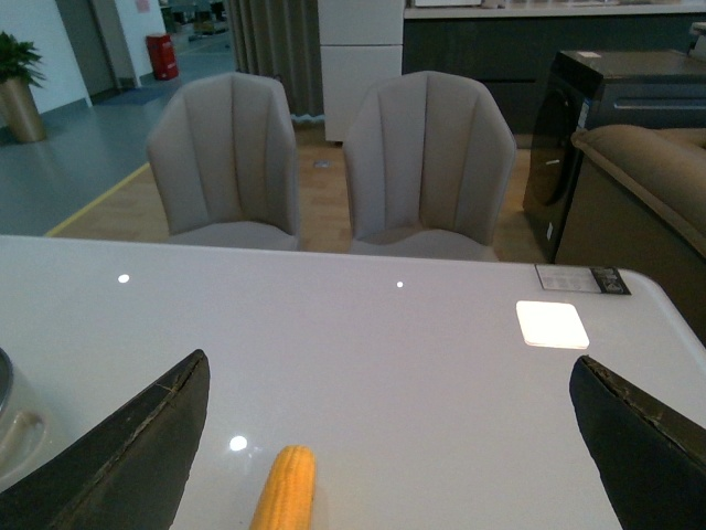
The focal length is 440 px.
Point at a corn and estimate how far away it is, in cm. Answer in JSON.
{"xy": [285, 502], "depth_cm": 35.9}
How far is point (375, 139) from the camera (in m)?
1.190
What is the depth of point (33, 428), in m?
0.371
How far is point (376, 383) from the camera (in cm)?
56.1
